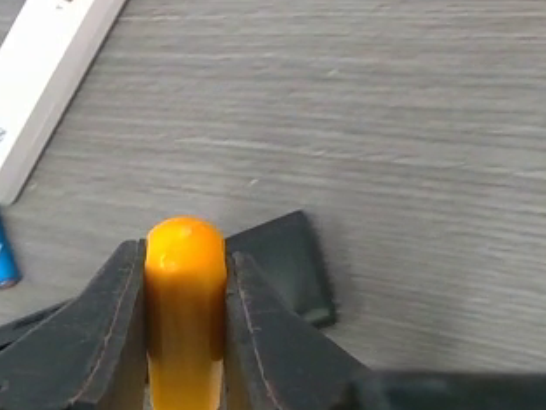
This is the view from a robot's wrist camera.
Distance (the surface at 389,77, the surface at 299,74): 3.4 cm
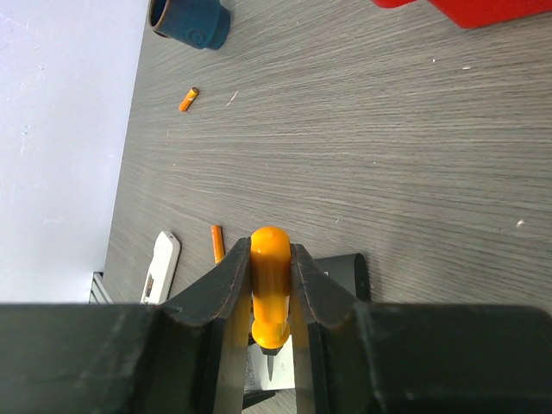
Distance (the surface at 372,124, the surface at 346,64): 5.9 cm
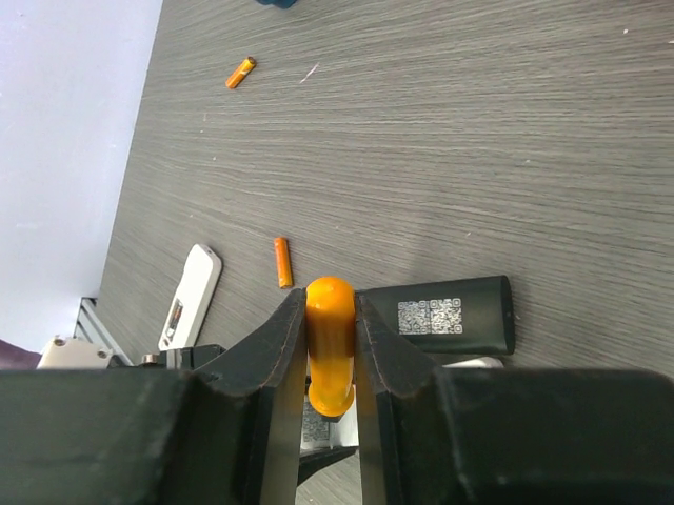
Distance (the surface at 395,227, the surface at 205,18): 42.9 cm
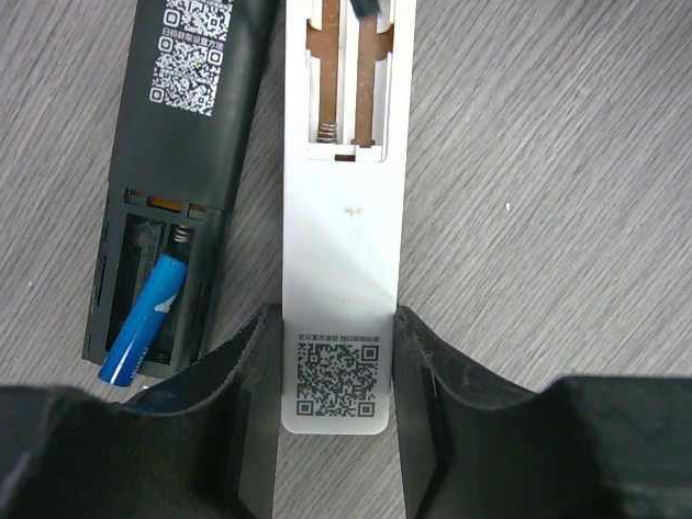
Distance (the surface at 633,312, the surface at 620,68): 8.6 cm
